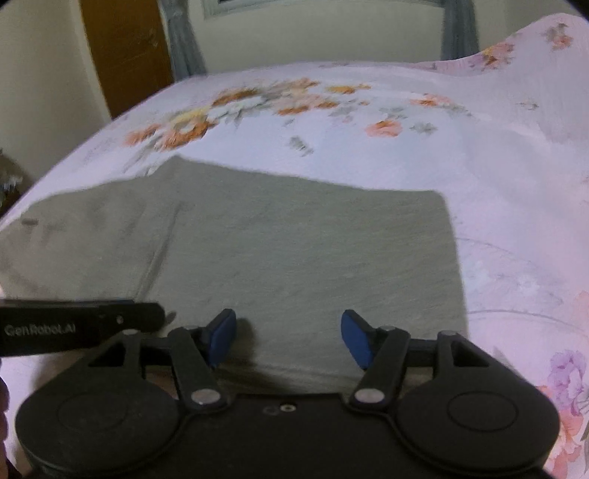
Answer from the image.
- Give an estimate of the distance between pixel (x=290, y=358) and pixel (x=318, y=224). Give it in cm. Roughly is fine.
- 11 cm.
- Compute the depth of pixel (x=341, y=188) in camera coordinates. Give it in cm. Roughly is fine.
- 25 cm.
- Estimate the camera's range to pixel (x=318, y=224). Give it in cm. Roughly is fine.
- 23 cm.
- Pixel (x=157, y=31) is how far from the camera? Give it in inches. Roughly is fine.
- 60 in.
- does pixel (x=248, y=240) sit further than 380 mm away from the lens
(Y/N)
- N.
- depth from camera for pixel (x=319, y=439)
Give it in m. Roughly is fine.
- 0.04 m.
